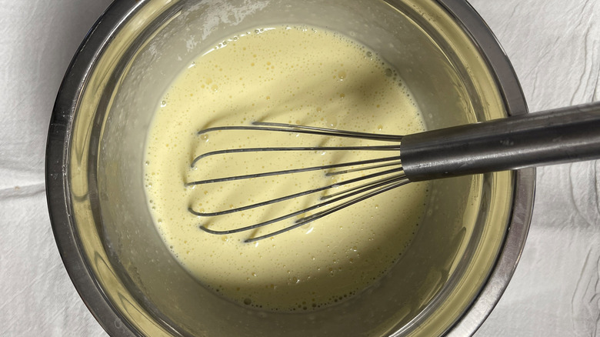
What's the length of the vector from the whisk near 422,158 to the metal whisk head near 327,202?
approximately 7.7 centimetres
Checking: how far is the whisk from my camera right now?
approximately 30.1 centimetres
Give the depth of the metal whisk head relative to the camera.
approximately 36.2 centimetres
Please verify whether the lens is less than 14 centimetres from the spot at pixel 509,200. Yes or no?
no
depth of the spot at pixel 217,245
approximately 39.6 centimetres
